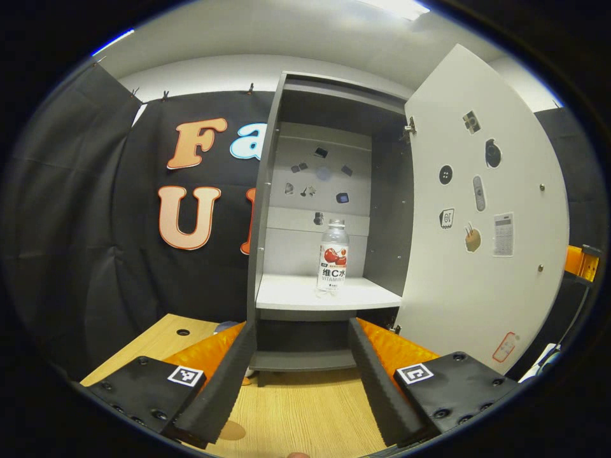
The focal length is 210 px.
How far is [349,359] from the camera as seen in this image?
1.519ft

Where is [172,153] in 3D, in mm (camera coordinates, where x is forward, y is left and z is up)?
(786, 652, 427)

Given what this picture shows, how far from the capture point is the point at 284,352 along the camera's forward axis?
19.27 inches

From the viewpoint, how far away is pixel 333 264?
0.436m

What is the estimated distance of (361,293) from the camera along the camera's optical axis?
0.507 meters

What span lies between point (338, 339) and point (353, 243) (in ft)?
1.307

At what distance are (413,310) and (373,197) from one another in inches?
18.60

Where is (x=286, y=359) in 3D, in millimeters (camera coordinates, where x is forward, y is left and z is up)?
(455, 51, -409)

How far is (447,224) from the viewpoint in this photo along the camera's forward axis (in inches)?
13.30

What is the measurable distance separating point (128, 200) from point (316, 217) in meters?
0.899

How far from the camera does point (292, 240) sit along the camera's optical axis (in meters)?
0.703

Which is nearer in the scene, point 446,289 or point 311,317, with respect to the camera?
point 446,289

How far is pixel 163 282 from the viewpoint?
0.781 meters

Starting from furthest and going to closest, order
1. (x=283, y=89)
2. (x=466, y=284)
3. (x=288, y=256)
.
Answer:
1. (x=288, y=256)
2. (x=283, y=89)
3. (x=466, y=284)

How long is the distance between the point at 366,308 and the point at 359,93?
63.5 centimetres

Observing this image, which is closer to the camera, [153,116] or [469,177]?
[469,177]

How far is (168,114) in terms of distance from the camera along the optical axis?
76.7 centimetres

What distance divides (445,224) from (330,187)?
46.3 centimetres

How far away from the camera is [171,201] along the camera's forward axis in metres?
0.789

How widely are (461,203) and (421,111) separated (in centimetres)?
30.6

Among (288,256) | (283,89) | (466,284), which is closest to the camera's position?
(466,284)

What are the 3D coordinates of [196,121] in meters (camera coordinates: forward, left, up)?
(0.810, 0.558, 0.637)

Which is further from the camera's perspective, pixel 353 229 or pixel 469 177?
pixel 353 229
